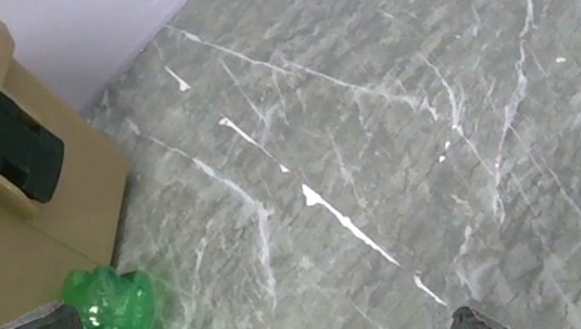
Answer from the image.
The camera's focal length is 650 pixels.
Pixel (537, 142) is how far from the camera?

383 mm

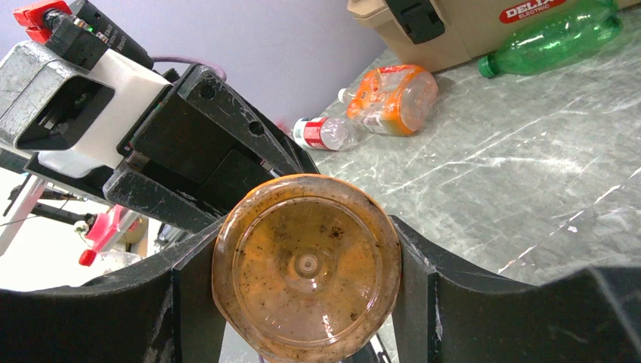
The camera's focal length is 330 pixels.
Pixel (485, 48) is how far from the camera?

501 mm

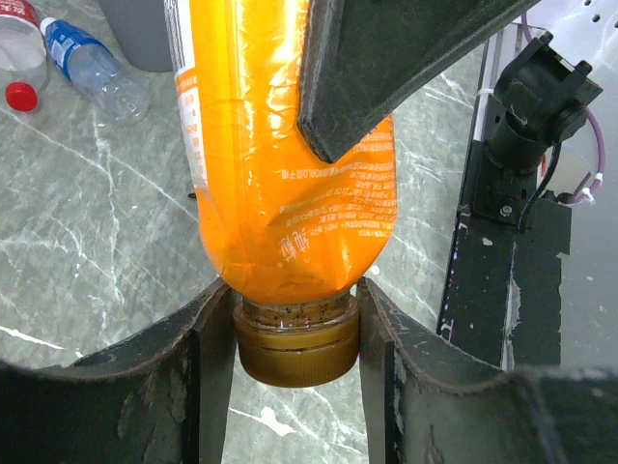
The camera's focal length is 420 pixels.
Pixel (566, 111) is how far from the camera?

388 mm

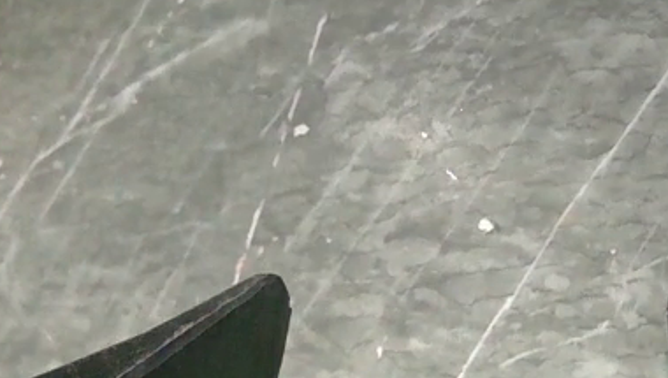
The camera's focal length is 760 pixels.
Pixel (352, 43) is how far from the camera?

383 mm

